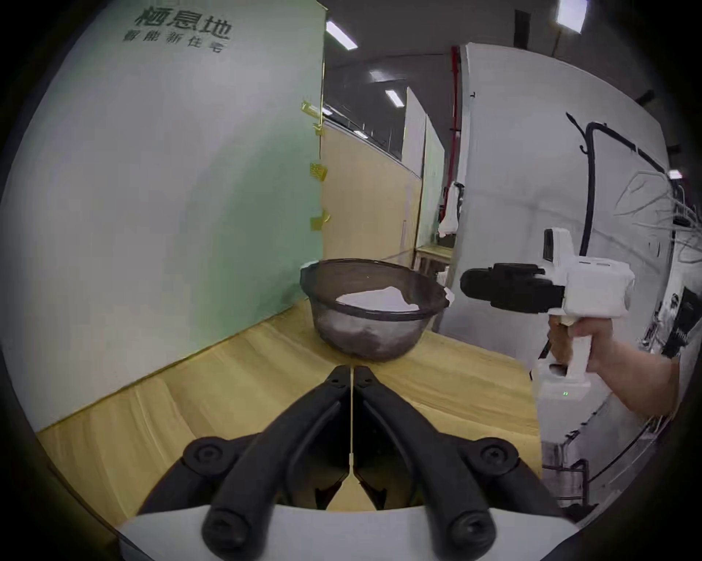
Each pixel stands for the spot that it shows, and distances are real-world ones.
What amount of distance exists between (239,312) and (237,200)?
266 millimetres

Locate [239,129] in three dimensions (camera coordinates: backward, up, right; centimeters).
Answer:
(-34.5, 34.6, -25.4)

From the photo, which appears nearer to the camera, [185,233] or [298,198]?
[185,233]

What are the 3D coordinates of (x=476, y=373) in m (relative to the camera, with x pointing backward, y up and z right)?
(-0.418, -0.225, 0.304)

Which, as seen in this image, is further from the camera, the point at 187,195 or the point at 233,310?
the point at 233,310

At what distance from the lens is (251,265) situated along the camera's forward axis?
0.474 m

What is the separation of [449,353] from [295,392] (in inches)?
15.48

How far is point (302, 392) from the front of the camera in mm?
345

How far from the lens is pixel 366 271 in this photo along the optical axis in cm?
65.3

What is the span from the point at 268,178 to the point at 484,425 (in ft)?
2.378

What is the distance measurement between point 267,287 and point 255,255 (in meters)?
0.096

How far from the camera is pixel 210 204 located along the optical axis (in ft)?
1.138

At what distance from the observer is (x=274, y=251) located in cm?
53.2

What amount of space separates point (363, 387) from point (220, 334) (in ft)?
1.518

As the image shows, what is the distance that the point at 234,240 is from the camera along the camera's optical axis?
1.378 feet

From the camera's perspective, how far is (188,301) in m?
0.341

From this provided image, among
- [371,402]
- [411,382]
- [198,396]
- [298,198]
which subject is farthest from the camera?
[298,198]

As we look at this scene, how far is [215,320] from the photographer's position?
40.3 centimetres

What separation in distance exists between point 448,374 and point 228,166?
682 mm

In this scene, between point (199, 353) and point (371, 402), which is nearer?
point (371, 402)

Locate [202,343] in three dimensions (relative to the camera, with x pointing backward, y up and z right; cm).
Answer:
(-37.4, -13.8, -33.3)

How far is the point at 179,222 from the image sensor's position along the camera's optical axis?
29.6 centimetres

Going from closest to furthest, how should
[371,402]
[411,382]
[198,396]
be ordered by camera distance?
1. [371,402]
2. [198,396]
3. [411,382]
